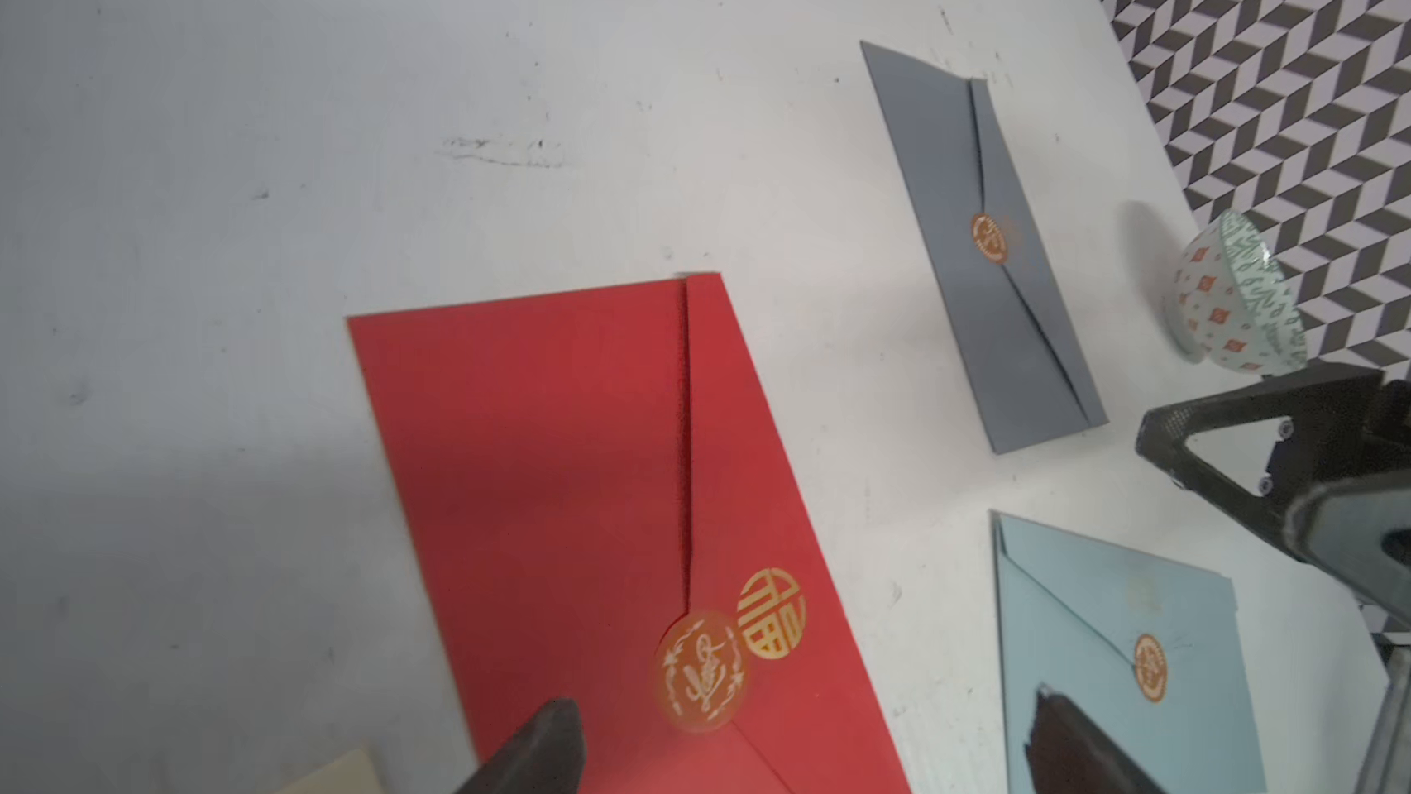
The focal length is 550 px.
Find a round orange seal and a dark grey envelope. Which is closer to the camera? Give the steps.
Round orange seal: at (700, 667), depth: about 16.8 cm
Dark grey envelope: at (1037, 398), depth: about 30.4 cm
Comparison: 16.8 < 30.4
Answer: round orange seal
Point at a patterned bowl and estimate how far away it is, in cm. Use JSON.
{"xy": [1230, 308], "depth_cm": 36.8}
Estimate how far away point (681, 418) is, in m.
0.189
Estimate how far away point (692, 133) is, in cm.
23.2
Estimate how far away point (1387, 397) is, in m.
0.189
